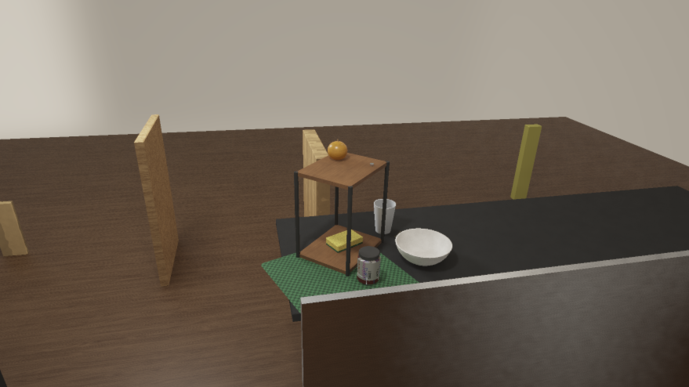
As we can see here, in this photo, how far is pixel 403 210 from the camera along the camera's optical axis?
1864mm

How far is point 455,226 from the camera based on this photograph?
5.745 ft

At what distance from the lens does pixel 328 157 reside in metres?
1.522

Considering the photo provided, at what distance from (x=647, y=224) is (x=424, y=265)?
3.387 ft

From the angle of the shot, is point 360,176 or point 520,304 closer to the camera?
point 520,304

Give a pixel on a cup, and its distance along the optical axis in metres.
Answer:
(388, 215), 1.637 metres

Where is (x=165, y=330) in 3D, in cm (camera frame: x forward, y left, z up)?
(240.9, 96.8, -74.6)

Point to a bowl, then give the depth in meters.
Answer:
(423,246), 1.582 meters

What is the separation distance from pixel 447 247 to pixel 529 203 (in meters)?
0.654

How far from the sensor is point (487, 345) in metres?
1.034

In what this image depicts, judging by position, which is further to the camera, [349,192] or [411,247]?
[411,247]

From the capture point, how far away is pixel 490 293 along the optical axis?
0.965m

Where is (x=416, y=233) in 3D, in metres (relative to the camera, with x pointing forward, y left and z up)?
(1.592, -0.259, -0.142)

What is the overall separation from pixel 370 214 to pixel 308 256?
414 mm

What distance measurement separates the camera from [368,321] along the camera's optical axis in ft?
3.024

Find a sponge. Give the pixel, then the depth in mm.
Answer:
[340, 240], 1551 mm

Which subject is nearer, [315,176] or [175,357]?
[315,176]

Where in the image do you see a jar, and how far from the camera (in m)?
(368, 265), 1.353 m

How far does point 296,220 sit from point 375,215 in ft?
1.114

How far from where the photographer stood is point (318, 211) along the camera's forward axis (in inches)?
108.21

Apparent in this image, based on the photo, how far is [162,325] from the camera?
8.028 feet
